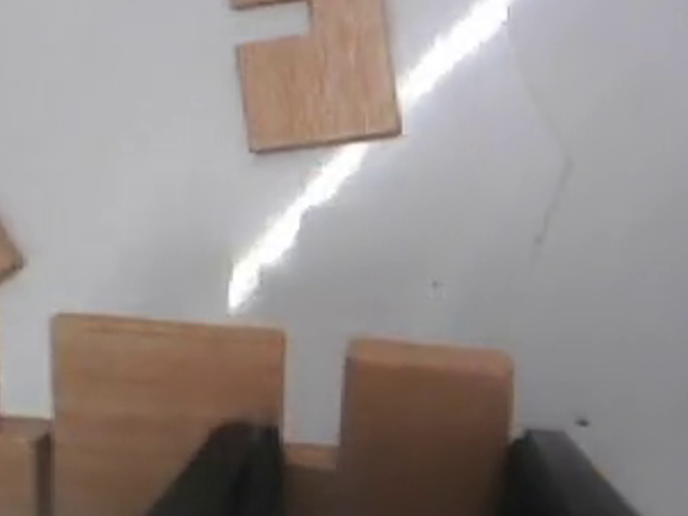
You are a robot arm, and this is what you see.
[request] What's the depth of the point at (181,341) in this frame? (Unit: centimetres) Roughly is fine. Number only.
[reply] 12
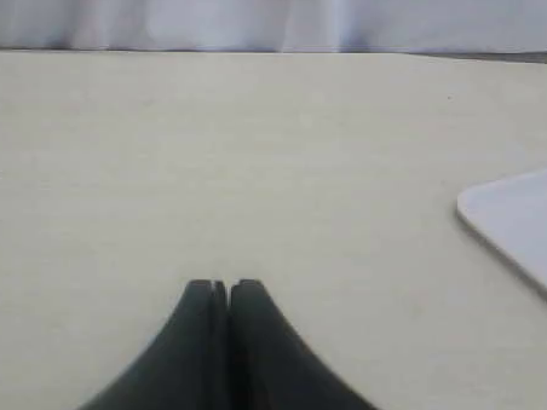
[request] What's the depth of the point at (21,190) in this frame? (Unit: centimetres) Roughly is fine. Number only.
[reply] 43
